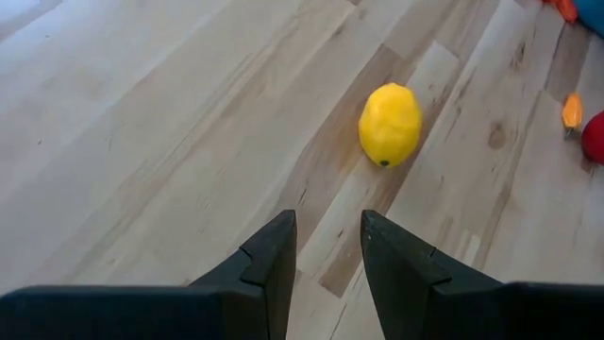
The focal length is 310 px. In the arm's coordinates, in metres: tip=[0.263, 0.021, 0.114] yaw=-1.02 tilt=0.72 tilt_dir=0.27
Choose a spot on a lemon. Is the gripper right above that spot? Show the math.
Lemon: at (391, 117)
Spot straight below the gripper: (278, 252)
Offset right in the picture ≈ 0.074 m
Offset up in the picture ≈ 0.095 m
Picture right, in the arm's axes = (cos(yaw), sin(yaw)) = (cos(-1.02), sin(-1.02)) = (0.523, -0.852)
Picture up, in the arm's axes = (-sin(yaw), cos(yaw)) = (0.852, 0.523)
Move = offset right · picture right + offset up · picture up = 0.074 · (0.523, -0.852) + 0.095 · (0.852, 0.523) = (0.120, -0.013) m
Target = tip + move = (0.263, 0.021) + (0.120, -0.013) = (0.383, 0.008) m
Length of the move = √(0.120² + (-0.013)²) = 0.121 m
Lined up (within 0.02 m)? 0.121 ≥ 0.02, so no
